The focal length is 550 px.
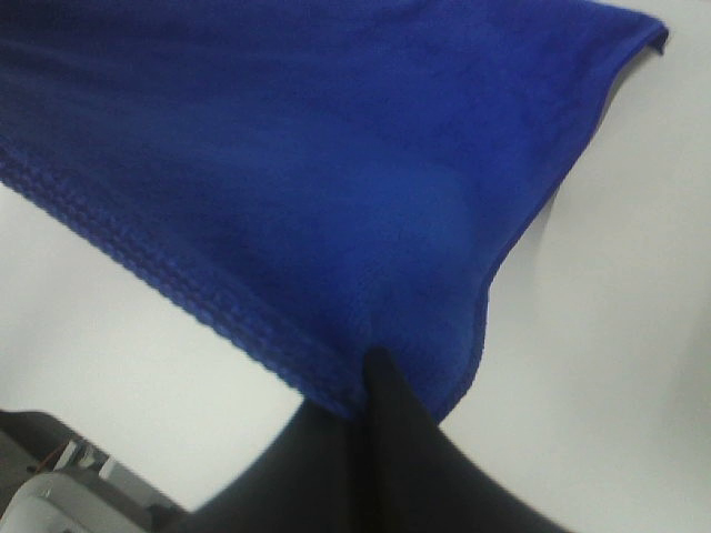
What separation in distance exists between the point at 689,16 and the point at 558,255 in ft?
0.724

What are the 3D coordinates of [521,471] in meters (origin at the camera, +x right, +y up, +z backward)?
(0.123, -0.166, -0.416)

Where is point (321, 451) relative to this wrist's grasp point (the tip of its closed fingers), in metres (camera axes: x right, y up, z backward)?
(-0.005, 0.002, 0.042)

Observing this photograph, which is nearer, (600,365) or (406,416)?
(406,416)

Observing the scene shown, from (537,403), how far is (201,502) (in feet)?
0.916

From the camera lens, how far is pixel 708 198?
425mm

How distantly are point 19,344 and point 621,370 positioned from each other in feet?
1.665

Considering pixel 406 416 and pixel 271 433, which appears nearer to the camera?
pixel 406 416

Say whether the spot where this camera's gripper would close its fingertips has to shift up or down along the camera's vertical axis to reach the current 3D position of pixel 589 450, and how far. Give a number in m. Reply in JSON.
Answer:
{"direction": "down", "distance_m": 0.117}

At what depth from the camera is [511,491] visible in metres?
0.415

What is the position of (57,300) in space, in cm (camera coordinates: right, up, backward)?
(-26.9, -4.8, -50.5)

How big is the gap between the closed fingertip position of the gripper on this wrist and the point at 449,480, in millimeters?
50

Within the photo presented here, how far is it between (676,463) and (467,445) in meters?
0.145

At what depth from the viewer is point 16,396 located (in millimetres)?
498

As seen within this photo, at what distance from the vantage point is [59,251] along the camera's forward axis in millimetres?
512

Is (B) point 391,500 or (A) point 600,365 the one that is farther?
(A) point 600,365

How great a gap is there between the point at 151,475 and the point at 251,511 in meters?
0.462

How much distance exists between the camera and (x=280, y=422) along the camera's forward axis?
454 millimetres

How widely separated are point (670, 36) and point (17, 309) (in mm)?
606

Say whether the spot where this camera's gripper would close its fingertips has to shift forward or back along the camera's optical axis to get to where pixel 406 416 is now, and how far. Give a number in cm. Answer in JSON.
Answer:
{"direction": "back", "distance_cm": 3.2}

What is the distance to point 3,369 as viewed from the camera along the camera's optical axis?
19.86 inches

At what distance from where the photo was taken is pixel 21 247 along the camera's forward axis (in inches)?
20.44

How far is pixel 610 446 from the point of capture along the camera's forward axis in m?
0.408

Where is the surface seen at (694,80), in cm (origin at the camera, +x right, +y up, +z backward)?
(26.6, 13.1, -44.1)

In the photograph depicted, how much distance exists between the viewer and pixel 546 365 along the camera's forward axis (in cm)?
42.5
